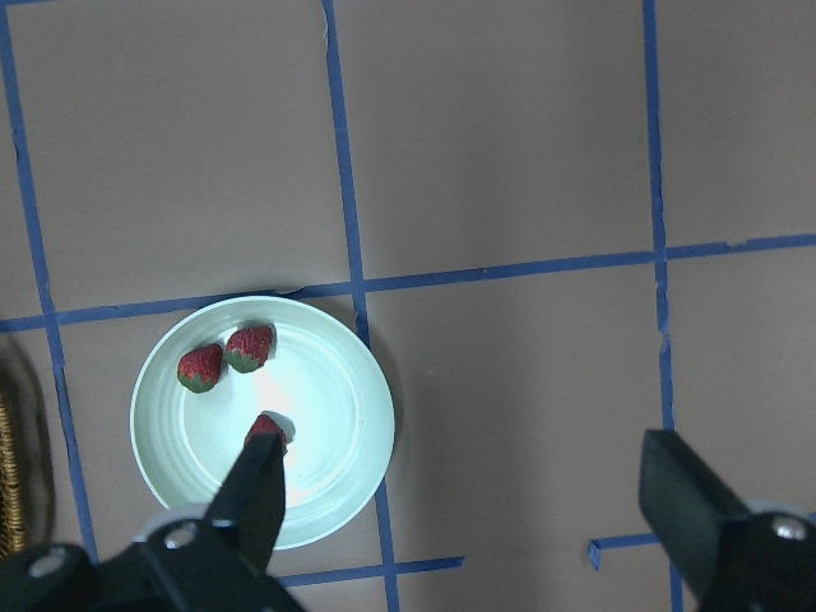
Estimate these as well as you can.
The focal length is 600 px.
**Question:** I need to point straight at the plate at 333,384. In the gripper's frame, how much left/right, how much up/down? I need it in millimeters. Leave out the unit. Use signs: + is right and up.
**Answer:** (-85, -87)

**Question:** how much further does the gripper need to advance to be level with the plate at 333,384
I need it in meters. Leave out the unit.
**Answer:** 0.296

